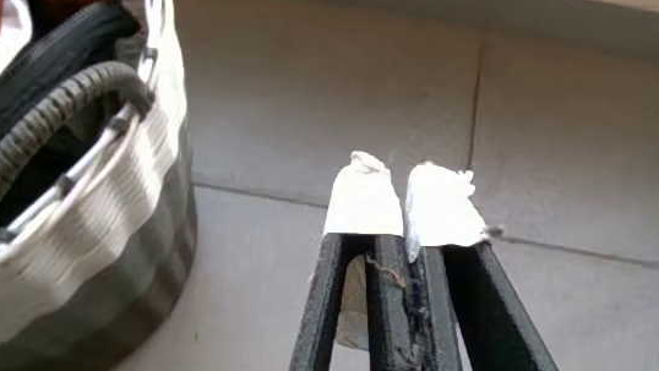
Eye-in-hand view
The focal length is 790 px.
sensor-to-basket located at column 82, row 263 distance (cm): 44.5
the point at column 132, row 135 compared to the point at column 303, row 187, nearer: point at column 132, row 135
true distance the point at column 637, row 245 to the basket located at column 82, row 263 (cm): 55.5
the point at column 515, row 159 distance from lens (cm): 80.9
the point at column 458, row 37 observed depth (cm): 86.1
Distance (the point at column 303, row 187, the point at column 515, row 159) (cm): 21.7
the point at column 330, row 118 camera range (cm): 81.5
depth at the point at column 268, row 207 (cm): 77.2
